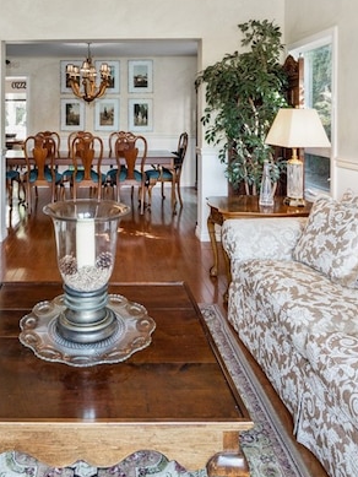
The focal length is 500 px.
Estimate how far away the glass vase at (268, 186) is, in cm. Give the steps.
Edge pixels: (269, 160), (264, 207)
Physical span ≈ 35.3 cm
Apparent span = √((269 - 264)² + (207 - 160)²) = 47 px
Distance = focal length × physical span / apparent span = 500 × 35.3 / 47 = 375.5 cm
